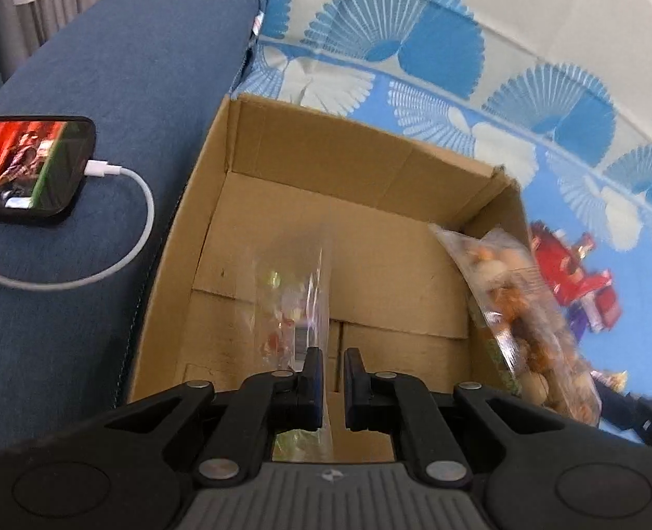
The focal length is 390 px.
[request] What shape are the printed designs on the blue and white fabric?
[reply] Fan or seashell shapes
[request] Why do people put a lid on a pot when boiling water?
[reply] A lid keeps heat in, so the water boils faster.
[request] Can you tell how far the open cardboard box at pixel 292,158 is from the camera, in cm? No need to be exact.
[reply] 35 centimetres
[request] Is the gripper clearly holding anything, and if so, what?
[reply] No, nothing clearly held
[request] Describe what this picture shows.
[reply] A black gripper reaches over an open cardboard box with clear plastic packages in and beside it, next to a phone with a white cable on dark blue fabric and a blue and white patterned cloth.
[request] Depth estimate for point 338,522, please. (Unit: cm) No need to be exact.
[reply] 5 centimetres
